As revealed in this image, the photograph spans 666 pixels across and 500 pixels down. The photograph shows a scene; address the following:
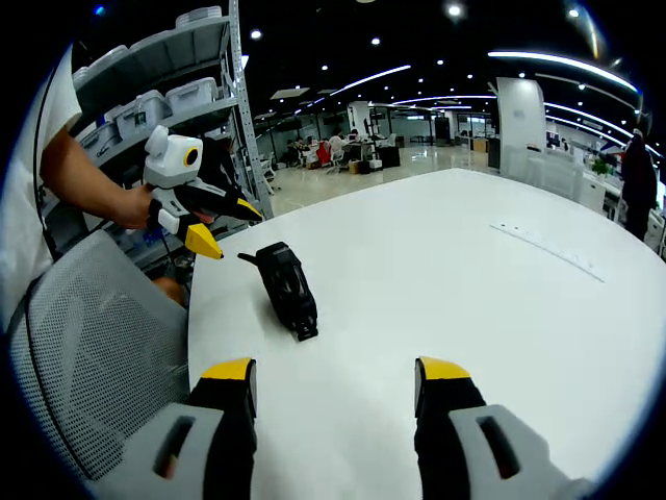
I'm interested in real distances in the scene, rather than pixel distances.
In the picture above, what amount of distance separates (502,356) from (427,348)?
83mm

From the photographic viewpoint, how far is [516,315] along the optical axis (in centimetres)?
19.0

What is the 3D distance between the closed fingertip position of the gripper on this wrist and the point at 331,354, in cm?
9.1

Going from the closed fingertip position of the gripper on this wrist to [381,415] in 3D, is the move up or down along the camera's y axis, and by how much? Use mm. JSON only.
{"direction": "down", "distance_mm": 67}

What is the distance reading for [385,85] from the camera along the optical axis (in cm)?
495.9

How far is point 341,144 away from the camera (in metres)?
4.82

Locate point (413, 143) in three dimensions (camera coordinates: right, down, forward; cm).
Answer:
(225.0, -333.7, 553.2)

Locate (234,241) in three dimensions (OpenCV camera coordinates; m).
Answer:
(-0.259, -0.042, 0.517)

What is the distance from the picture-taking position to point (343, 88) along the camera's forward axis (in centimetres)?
474.0

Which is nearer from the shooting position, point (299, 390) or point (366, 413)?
point (366, 413)

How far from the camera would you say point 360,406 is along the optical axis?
0.507 feet

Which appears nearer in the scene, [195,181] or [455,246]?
[195,181]

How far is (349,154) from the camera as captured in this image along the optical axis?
4.88m

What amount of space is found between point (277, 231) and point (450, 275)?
390 millimetres

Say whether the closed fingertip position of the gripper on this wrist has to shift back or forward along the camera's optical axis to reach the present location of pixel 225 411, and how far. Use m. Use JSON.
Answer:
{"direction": "back", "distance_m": 0.071}

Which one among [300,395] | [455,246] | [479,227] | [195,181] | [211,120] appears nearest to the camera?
[300,395]

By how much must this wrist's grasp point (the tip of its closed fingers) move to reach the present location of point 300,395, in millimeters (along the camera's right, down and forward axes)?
(-37, 64, 46)

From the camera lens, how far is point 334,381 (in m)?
0.18

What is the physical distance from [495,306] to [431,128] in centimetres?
693.9

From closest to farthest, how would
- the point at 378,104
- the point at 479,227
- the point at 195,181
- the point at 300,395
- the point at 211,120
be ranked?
the point at 300,395, the point at 195,181, the point at 479,227, the point at 211,120, the point at 378,104

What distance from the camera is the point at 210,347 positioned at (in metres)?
0.23

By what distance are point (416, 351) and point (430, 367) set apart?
0.11 m

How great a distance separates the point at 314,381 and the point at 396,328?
0.10 m

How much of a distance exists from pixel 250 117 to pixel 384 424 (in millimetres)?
1097

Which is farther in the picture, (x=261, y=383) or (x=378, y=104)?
(x=378, y=104)

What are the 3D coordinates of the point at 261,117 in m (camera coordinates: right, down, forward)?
(-2.119, -3.979, 5.068)

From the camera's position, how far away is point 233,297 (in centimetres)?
31.5
